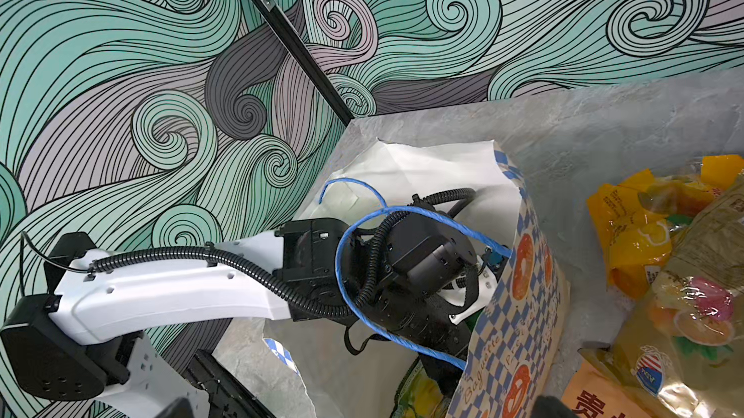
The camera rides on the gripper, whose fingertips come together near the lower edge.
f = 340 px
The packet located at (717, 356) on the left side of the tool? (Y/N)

N

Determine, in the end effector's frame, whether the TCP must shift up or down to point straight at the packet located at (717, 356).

down

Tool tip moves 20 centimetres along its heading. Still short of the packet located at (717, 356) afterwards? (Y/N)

N

